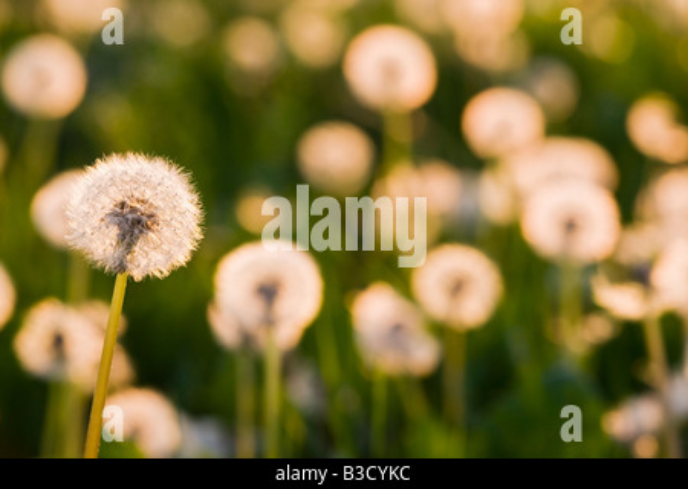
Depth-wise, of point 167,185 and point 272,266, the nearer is point 167,185.
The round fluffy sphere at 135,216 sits 46.8 centimetres from the camera.
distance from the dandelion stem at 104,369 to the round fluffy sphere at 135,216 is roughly 5.2 centimetres
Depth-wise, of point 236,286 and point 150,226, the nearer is point 150,226.
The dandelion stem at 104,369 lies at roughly 45.2 centimetres from the camera.
